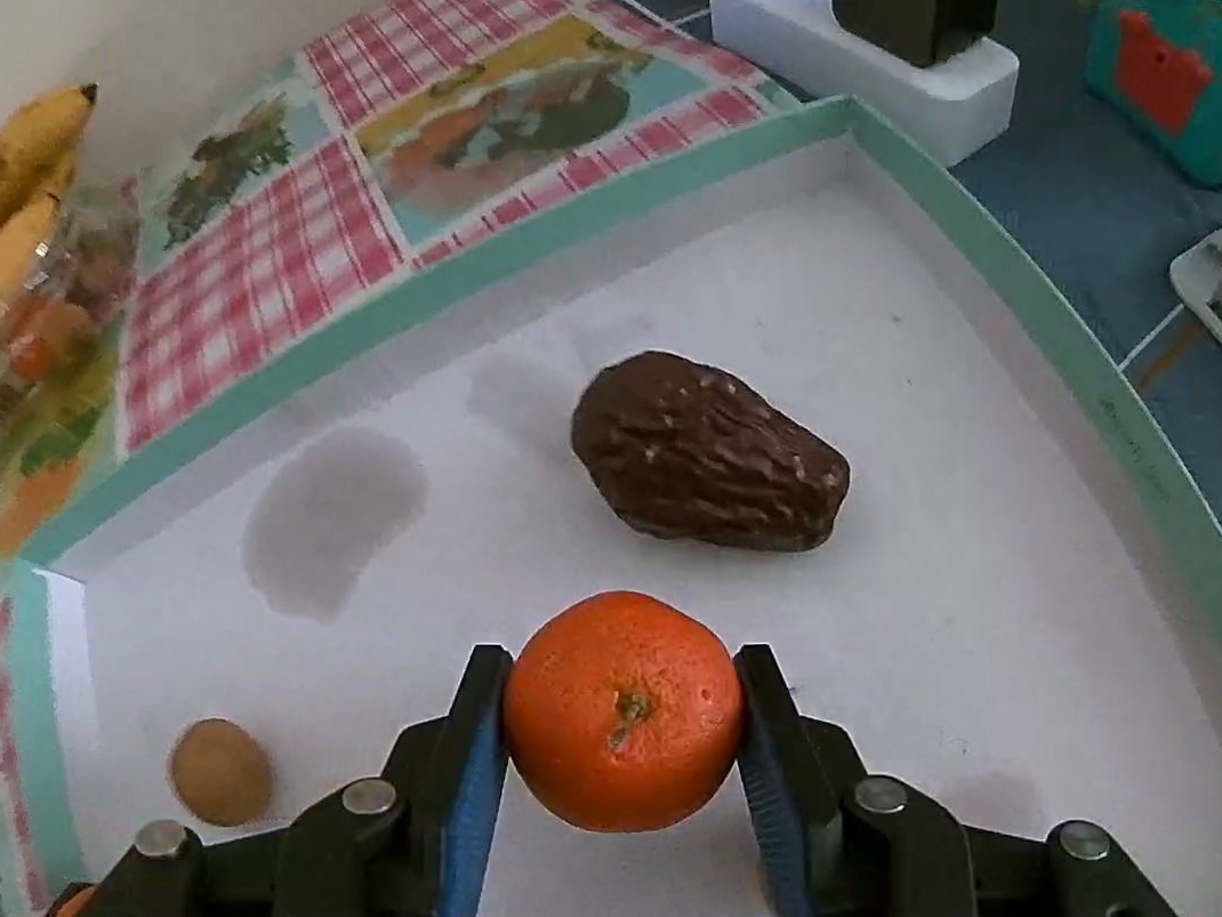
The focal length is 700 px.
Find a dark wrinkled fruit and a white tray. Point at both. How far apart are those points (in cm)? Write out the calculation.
Dark wrinkled fruit: at (684, 450), depth ≈ 12.8 cm
White tray: at (1007, 641), depth ≈ 12.8 cm
Offset in the image plane ≈ 8.0 cm
Depth offset = 12.8 - 12.8 = 0.0 cm
Total distance = √(offset in the image plane² + depth offset²) = √(8.0² + 0.0²) = 8.0 cm
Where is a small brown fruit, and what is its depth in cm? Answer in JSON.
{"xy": [220, 775], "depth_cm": 13.2}
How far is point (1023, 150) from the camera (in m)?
0.183
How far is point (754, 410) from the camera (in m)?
0.131
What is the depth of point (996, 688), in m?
0.125
